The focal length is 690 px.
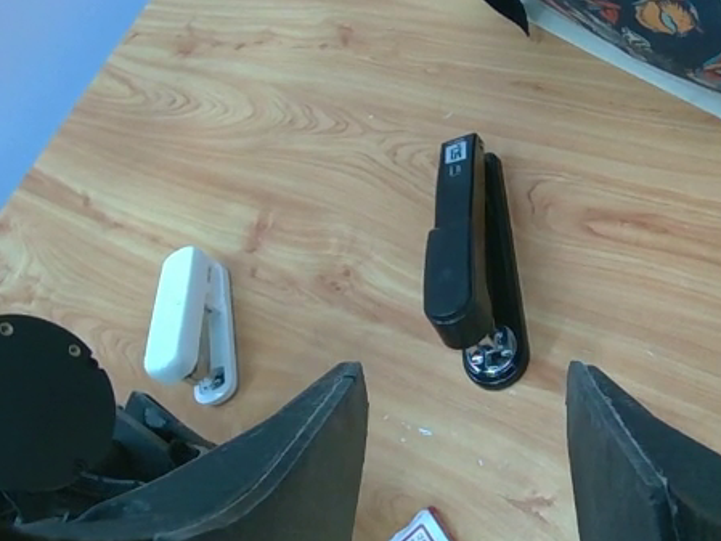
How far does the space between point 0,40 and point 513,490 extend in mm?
659

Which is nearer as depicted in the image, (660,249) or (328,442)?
(328,442)

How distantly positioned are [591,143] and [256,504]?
14.73 inches

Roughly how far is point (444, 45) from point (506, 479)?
1.043 ft

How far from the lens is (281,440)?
101mm

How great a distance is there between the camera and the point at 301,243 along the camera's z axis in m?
0.491

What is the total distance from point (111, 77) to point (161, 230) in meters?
0.231

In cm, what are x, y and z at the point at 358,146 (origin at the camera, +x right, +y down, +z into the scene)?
(0.1, -8.8, 50.4)

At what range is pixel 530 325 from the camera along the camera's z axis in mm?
373

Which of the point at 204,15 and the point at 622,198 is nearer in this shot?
the point at 622,198

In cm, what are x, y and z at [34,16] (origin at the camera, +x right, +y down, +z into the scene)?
(-31.5, -24.9, 74.0)

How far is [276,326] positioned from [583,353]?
20.7cm

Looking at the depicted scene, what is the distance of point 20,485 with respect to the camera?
0.210m

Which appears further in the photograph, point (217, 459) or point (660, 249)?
point (660, 249)

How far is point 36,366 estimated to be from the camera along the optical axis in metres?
0.227

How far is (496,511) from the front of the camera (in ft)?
1.103

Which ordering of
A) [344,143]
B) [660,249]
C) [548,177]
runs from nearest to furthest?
[660,249]
[548,177]
[344,143]

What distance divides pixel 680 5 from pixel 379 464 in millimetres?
272

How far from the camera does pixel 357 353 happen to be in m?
0.424

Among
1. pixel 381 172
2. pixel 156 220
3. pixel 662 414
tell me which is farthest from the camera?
pixel 156 220

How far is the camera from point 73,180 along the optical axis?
2.204 ft

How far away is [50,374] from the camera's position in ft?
0.751

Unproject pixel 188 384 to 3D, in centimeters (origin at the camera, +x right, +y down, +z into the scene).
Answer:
(-11.3, 7.7, 48.4)
